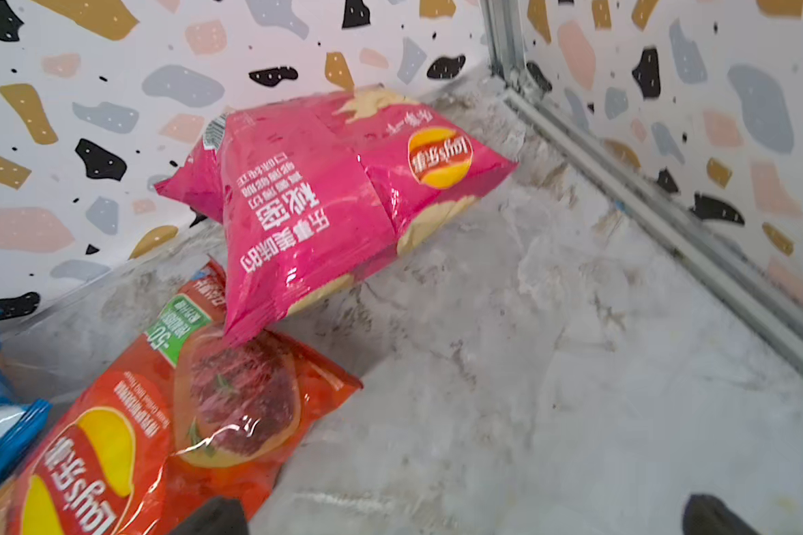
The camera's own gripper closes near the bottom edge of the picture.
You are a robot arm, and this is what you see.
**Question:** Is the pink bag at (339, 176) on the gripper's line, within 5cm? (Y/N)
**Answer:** N

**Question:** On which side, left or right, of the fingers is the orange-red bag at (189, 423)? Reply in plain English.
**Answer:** To line up with the orange-red bag at (189, 423), the gripper must shift left.

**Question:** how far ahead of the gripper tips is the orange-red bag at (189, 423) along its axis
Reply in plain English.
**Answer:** The orange-red bag at (189, 423) lies ahead of the gripper tips, along the gripper axis, by 12.8cm.

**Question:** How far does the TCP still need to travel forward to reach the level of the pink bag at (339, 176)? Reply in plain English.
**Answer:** The fingertips would come level with the pink bag at (339, 176) after a forward move of 19.8cm.

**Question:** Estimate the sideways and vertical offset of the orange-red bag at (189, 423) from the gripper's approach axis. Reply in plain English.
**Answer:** Aligning the claw with the orange-red bag at (189, 423) in the gripper's frame takes 15.6cm to the left and 10.5cm down.

